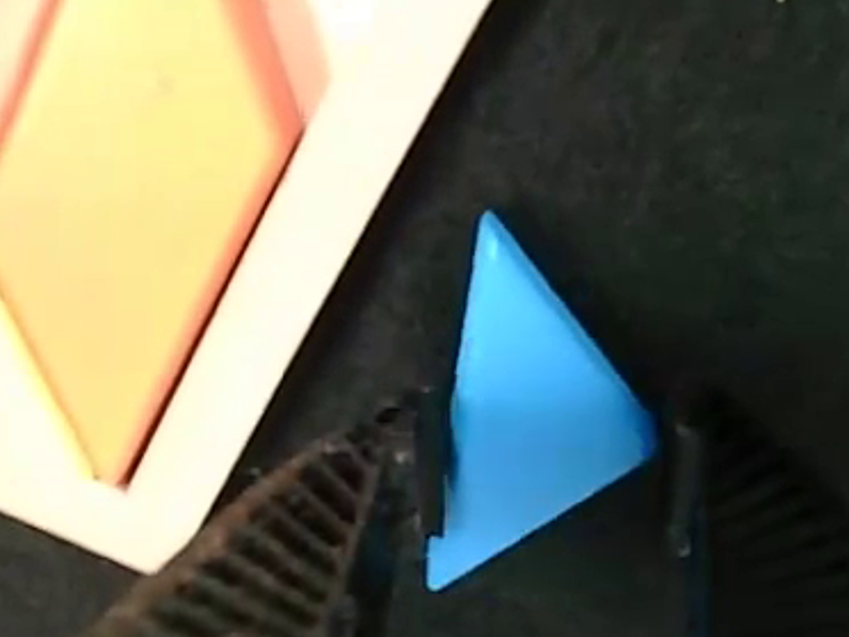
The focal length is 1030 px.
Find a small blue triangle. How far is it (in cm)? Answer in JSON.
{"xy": [548, 425], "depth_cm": 12.2}
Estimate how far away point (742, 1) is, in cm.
10.9
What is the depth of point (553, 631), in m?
0.14
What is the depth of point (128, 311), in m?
0.12
